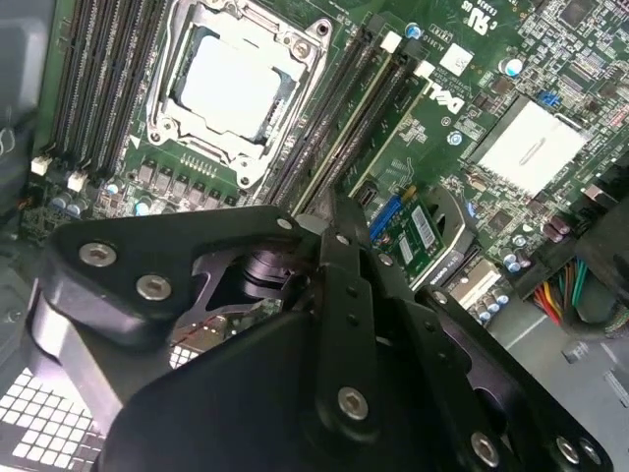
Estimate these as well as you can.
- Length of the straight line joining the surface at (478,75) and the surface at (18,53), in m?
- 0.229 m
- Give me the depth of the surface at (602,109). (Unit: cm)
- 21.0 cm
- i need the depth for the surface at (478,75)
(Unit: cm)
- 20.2 cm
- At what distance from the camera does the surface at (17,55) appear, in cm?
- 18.6 cm
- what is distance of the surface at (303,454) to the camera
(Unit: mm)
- 60 mm
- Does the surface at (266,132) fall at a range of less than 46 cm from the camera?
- Yes
